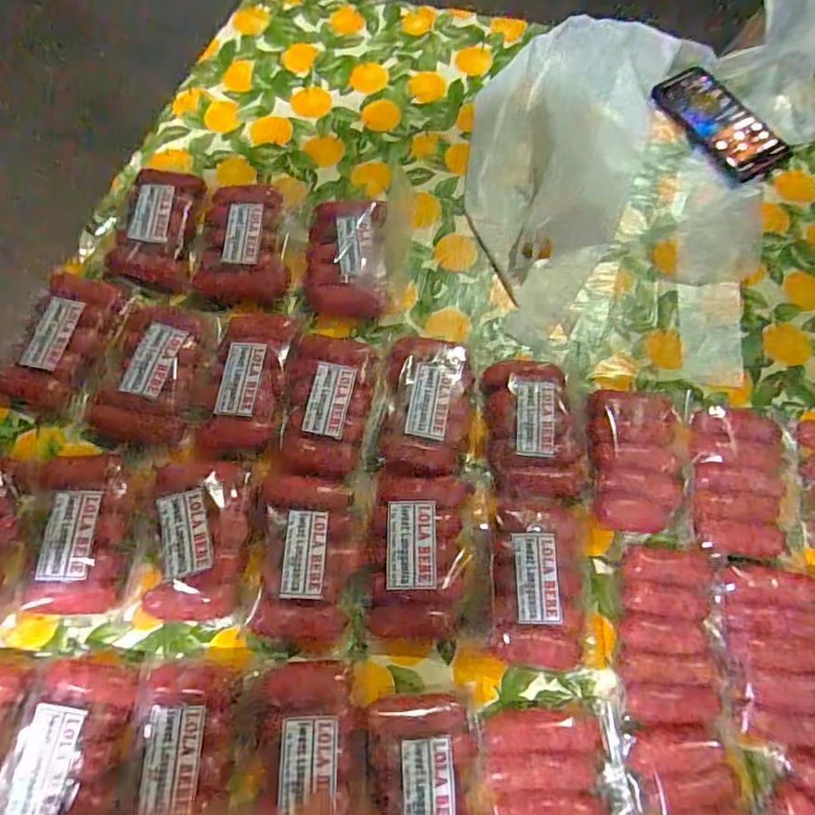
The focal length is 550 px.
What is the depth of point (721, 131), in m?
0.64
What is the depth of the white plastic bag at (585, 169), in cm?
61.7
